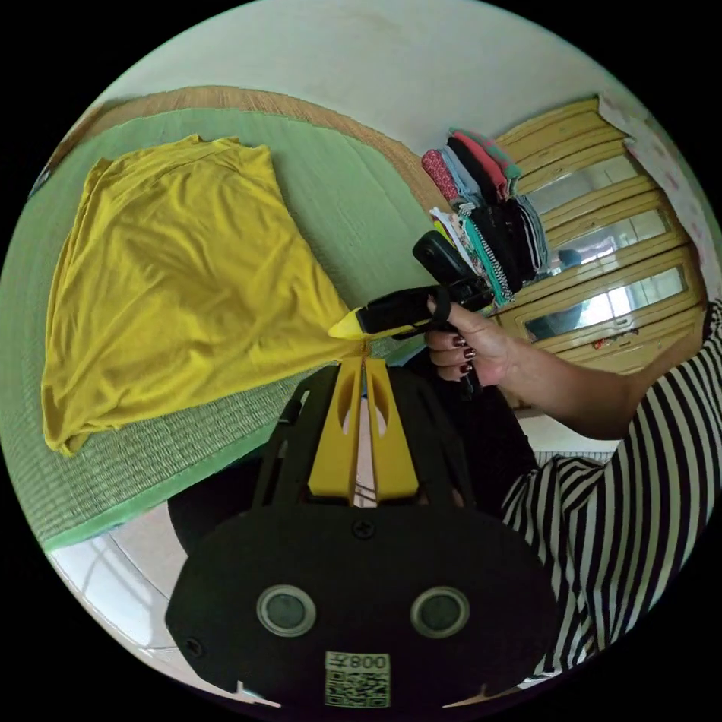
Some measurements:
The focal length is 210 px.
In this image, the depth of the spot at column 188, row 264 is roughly 0.188 m.
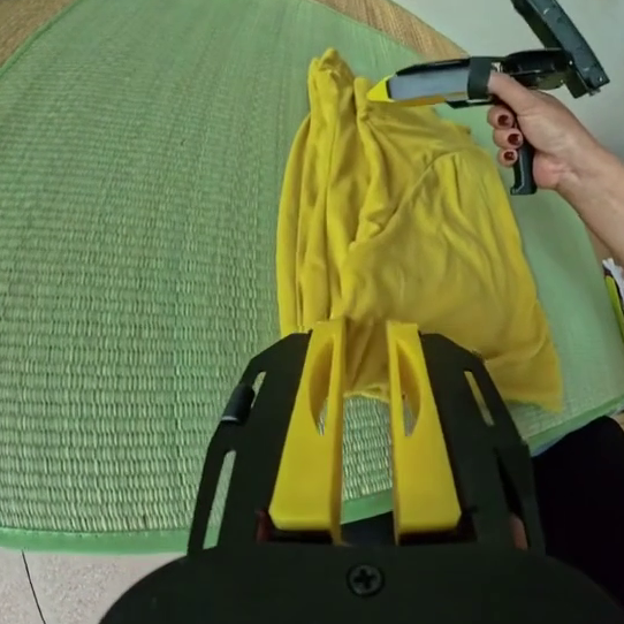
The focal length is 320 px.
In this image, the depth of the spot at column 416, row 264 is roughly 0.329 m.
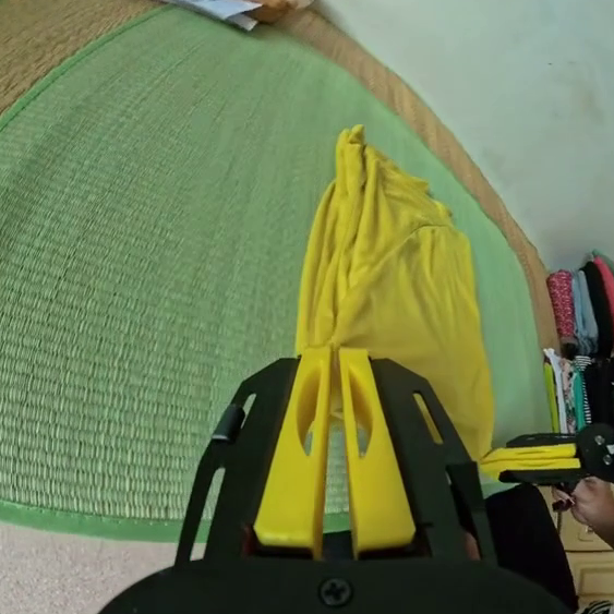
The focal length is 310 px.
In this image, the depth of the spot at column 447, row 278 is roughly 0.514 m.
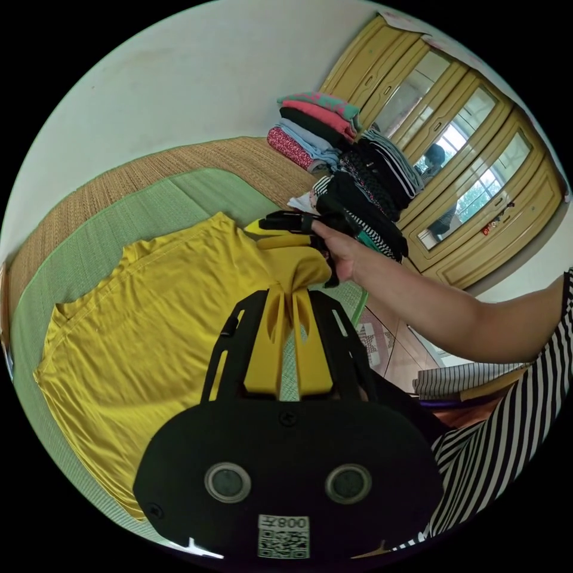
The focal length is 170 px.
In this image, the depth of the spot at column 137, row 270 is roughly 0.293 m.
